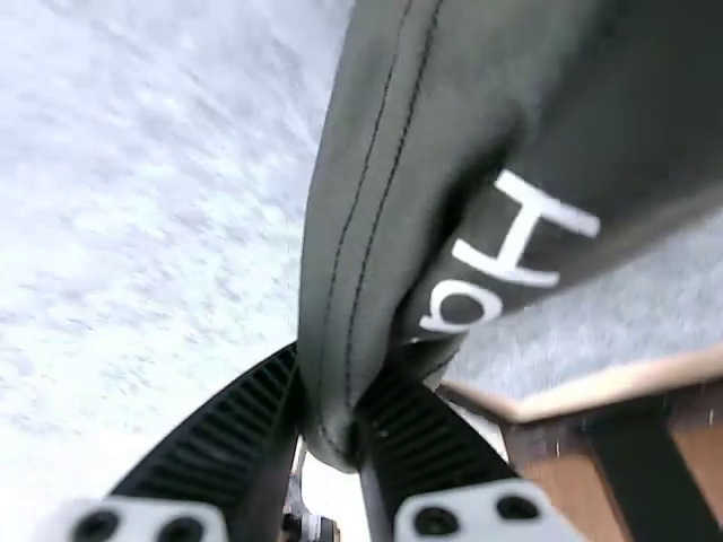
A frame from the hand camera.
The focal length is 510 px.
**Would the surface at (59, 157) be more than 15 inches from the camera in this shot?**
No

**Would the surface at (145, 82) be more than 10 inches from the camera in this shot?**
No

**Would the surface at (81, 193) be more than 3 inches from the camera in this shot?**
Yes

